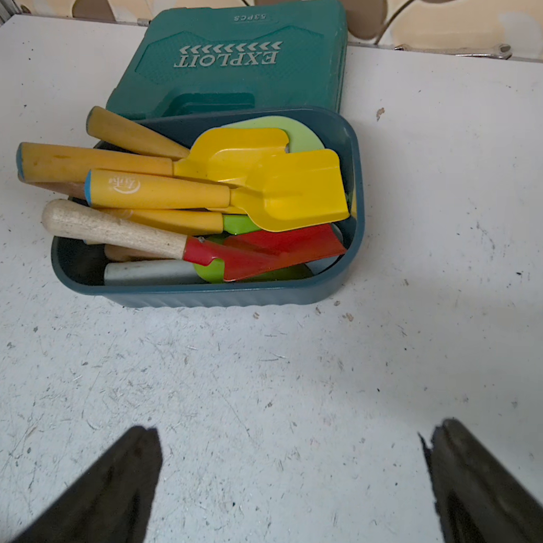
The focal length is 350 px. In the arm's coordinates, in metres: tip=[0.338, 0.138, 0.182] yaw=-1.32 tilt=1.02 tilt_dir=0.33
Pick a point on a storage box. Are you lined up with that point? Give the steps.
Storage box: at (211, 297)
Spot straight below the gripper: (319, 466)
Offset right in the picture ≈ -0.077 m
Offset up in the picture ≈ 0.103 m
Picture right, in the arm's axes = (cos(yaw), sin(yaw)) = (cos(-1.32), sin(-1.32)) = (0.248, -0.969)
Picture up, in the arm's axes = (-sin(yaw), cos(yaw)) = (0.969, 0.248)
Move = offset right × picture right + offset up × picture up = -0.077 × (0.248, -0.969) + 0.103 × (0.969, 0.248) = (0.081, 0.100) m
New position = tip + move = (0.338, 0.138) + (0.081, 0.100) = (0.419, 0.238) m
Distance to move = √(0.081² + 0.100²) = 0.129 m
Lined up (within 0.02 m)? 0.129 ≥ 0.02, so no
